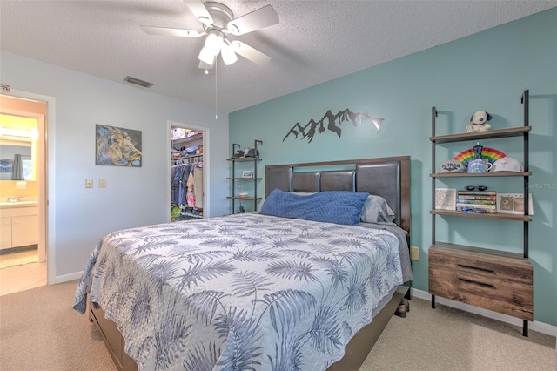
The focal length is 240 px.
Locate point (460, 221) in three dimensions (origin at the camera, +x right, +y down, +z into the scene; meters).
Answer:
(1.67, 0.33, 2.17)

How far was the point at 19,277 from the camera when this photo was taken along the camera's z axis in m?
2.87

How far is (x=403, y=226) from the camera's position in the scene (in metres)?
2.38

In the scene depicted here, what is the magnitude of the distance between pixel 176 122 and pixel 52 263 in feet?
7.73

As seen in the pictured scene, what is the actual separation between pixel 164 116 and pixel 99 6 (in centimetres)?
188

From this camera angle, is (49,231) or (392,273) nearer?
(392,273)

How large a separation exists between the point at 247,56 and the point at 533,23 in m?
2.30

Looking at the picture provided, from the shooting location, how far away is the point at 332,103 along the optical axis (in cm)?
303

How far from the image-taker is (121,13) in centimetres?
186

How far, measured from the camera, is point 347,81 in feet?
9.46

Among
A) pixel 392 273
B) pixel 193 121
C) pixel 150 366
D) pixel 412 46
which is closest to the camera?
pixel 150 366

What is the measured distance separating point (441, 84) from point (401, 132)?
0.54m

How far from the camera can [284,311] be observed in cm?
80

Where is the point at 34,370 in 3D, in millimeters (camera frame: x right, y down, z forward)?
(-1493, 1131, 1443)

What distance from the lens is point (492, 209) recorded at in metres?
1.95

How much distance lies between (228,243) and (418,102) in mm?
2303

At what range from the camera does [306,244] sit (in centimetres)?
153

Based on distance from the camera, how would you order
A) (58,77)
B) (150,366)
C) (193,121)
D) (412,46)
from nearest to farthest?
1. (150,366)
2. (412,46)
3. (58,77)
4. (193,121)

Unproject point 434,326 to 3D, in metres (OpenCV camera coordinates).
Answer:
(1.26, 1.13, 1.91)

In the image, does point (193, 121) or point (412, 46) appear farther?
point (193, 121)

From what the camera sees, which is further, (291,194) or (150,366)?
(291,194)

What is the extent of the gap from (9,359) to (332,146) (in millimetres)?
3303

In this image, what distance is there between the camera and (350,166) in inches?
114
